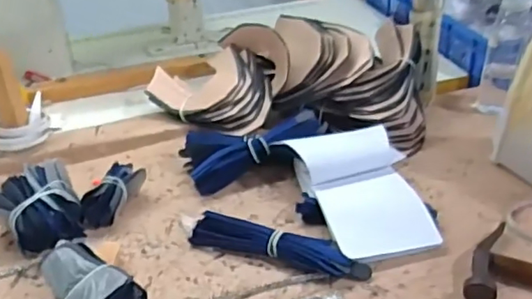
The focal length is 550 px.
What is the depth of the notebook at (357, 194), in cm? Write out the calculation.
Edges: (273, 143), (441, 243)
Physical size ≈ 25.9 cm
Apparent size = √((441 − 273)² + (243 − 143)²) = 196 px
Distance = focal length × physical size / apparent size = 550 × 25.9 / 196 = 72.7 cm
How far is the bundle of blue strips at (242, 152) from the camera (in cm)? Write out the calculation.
Edges: (191, 178), (312, 111)
Physical size ≈ 20.5 cm
Apparent size = √((312 − 191)² + (178 − 111)²) = 138 px
Distance = focal length × physical size / apparent size = 550 × 20.5 / 138 = 81.7 cm
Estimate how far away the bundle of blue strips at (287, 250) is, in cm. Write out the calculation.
Edges: (182, 223), (370, 267)
Physical size ≈ 23.8 cm
Apparent size = √((370 − 182)² + (267 − 223)²) = 193 px
Distance = focal length × physical size / apparent size = 550 × 23.8 / 193 = 67.8 cm
